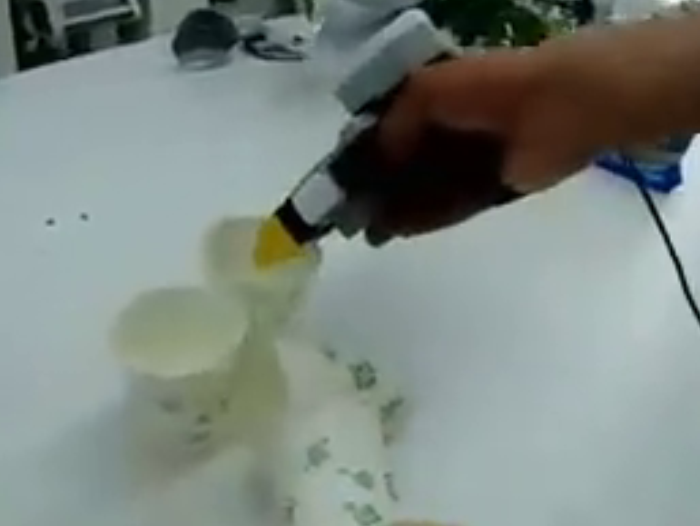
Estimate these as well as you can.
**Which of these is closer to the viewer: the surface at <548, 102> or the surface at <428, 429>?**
the surface at <548, 102>

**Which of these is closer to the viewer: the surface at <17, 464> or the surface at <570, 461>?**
the surface at <17, 464>

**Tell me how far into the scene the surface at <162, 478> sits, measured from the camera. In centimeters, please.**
about 30.1 cm

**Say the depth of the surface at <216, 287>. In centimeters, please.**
about 33.4 cm

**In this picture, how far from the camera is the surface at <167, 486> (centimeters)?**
about 29.7 cm

